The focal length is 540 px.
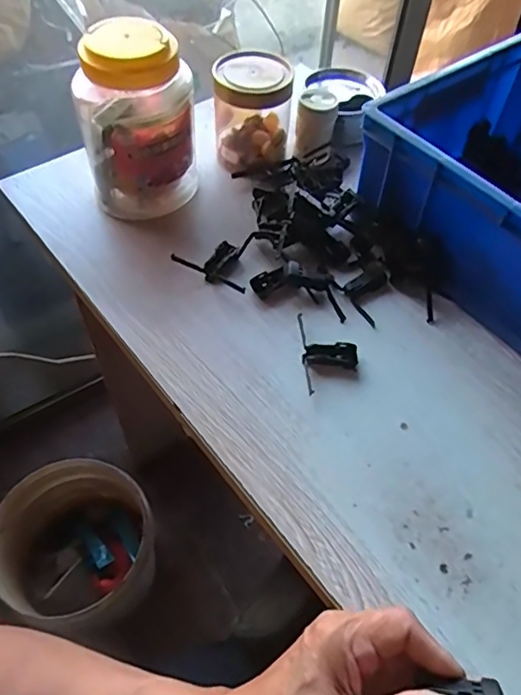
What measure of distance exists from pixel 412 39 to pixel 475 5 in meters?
0.819

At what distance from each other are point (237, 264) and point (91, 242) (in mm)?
153

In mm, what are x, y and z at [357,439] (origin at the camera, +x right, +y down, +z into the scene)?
(80, 76, 443)

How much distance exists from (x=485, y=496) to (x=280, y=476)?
16.0 cm

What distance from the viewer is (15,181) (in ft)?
2.004

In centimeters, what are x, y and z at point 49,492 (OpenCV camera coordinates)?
(-38.8, 26.6, 98.5)

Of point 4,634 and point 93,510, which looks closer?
point 4,634

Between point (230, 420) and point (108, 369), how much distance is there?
0.866 metres

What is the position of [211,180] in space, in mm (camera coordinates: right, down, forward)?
(-57, -194, 621)

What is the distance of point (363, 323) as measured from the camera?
0.511 meters

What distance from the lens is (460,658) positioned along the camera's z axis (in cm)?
35.3

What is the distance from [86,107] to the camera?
0.496m

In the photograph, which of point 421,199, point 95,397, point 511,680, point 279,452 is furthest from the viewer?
point 95,397

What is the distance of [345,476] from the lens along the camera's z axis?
1.391 feet

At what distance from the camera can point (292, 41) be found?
2.341m

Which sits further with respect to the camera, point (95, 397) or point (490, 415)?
point (95, 397)

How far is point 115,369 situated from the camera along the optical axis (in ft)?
4.118

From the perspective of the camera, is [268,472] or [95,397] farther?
[95,397]

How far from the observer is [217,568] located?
109.2 centimetres

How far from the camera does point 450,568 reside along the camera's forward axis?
1.267ft

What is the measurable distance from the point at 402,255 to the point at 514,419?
0.614 ft

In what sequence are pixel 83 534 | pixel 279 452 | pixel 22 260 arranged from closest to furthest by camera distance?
pixel 279 452, pixel 22 260, pixel 83 534

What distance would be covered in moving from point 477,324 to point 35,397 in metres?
0.993
